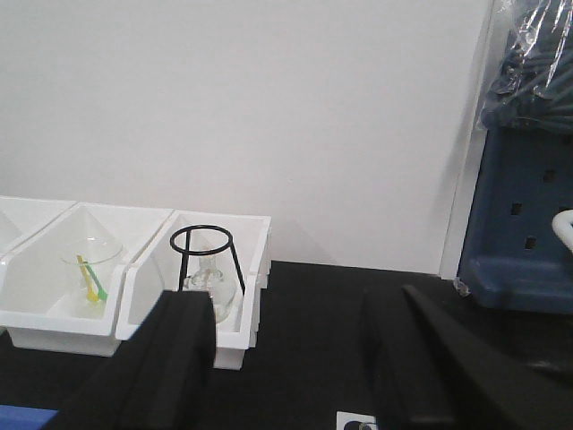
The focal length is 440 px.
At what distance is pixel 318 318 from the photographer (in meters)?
0.644

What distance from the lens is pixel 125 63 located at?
682mm

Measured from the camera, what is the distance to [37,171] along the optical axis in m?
0.769

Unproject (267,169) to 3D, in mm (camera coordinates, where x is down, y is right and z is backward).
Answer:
(-56, -32, -728)

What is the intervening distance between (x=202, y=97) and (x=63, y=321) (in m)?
0.370

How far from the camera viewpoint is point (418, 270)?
0.774m

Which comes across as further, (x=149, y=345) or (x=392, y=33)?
(x=392, y=33)

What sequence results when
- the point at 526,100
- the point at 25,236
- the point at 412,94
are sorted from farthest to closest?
the point at 412,94
the point at 25,236
the point at 526,100

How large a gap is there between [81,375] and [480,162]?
61.6cm

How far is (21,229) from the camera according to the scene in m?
0.742

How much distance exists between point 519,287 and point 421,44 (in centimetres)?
38.0

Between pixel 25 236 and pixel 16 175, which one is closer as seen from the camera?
pixel 25 236

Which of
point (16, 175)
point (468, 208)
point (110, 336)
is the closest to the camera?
point (110, 336)

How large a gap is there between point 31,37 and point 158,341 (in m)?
0.750

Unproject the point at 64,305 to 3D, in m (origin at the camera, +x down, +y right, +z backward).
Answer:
(0.144, -0.316, -0.638)

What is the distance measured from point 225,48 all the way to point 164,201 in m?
0.278

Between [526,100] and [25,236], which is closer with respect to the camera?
[526,100]

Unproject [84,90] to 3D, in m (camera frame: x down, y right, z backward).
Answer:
(-0.179, -0.319, -0.705)

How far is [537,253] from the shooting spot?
0.711 meters

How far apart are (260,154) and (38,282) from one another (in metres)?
0.363

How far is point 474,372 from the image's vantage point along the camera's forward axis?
0.240ft

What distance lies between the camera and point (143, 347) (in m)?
0.086

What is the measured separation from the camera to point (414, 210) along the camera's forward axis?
73.2 centimetres
